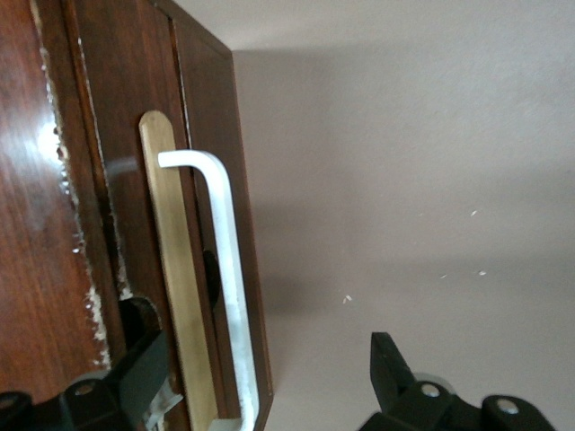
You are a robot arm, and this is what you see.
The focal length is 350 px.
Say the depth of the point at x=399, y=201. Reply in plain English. The camera is 30.8 centimetres from the point at x=399, y=201.
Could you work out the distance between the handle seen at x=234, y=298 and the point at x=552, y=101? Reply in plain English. approx 28.7 centimetres
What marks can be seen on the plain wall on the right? The wall has a few small white chips or specks on it.
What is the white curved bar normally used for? Pulling a door open
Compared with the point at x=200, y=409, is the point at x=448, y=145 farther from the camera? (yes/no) yes
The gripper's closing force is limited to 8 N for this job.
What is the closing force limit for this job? 8 N
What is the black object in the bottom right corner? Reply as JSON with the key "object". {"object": "gripper finger"}
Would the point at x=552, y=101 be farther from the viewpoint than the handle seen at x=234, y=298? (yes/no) yes
